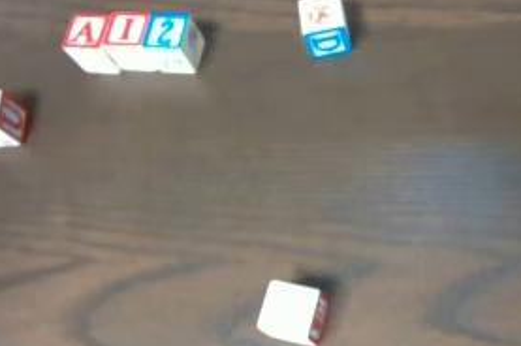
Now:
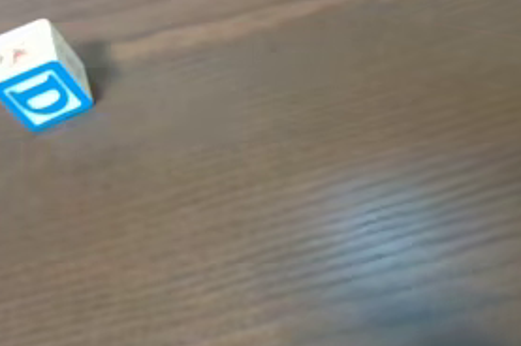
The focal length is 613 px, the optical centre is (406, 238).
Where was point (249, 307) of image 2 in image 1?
[430, 205]
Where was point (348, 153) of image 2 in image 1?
[501, 130]
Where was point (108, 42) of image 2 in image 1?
[361, 5]
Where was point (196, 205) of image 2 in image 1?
[408, 137]
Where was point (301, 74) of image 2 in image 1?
[483, 67]
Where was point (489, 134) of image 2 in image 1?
out of view
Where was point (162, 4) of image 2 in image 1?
out of view
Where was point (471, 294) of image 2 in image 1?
out of view
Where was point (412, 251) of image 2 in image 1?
out of view
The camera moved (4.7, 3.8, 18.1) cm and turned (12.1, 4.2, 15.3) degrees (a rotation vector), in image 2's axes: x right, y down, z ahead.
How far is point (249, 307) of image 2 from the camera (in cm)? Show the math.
Same point in image 1: (430, 205)
Lens distortion: small
Corrected for the turn = (430, 205) rotated by (-12.1, -4.2, -15.3) degrees = (393, 335)
Shift in x = 393 − 249 = 144 px
Pixels from centre = 393 − 406 = -13 px
Depth = (focal length × move right − pixels from centre × move ahead) ÷ shift = (613 × 4.7 − (-13) × 18.1) ÷ 144 = (2881.1 − (-235.3)) ÷ 144 = 3116.4 ÷ 144 = 21.6 cm
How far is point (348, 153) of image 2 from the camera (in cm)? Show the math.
Same point in image 1: (501, 130)
Lens distortion: small
Corrected for the turn = (501, 130) rotated by (-12.1, -4.2, -15.3) degrees = (441, 245)
Shift in x = 441 − 348 = 93 px
Pixels from centre = 441 − 406 = 35 px
Depth = (focal length × move right − pixels from centre × move ahead) ÷ shift = (613 × 4.7 − 35 × 18.1) ÷ 93 = (2881.1 − 633.5) ÷ 93 = 2247.6 ÷ 93 = 24.2 cm
